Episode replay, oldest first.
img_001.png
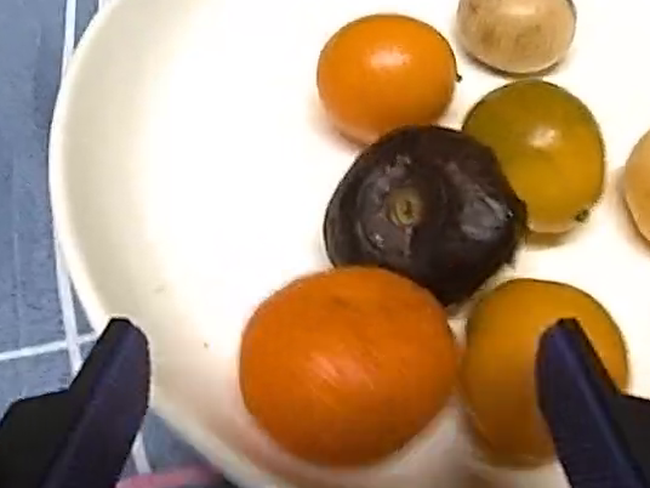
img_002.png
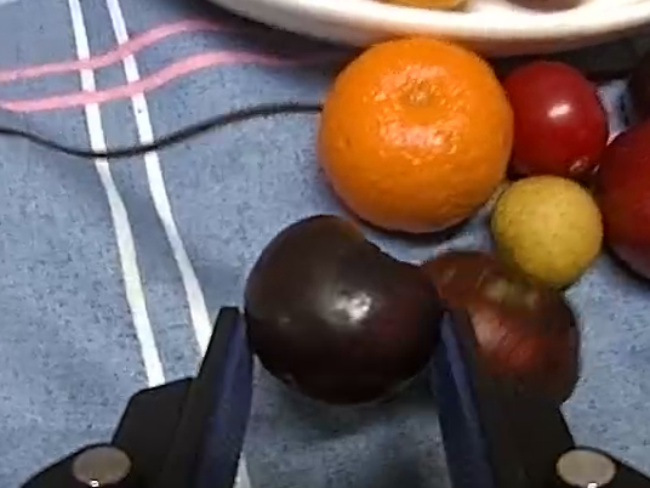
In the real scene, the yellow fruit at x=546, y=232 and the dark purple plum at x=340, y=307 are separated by 7.1 centimeters, point to point.
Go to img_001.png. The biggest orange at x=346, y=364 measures 4.3 centimeters across.
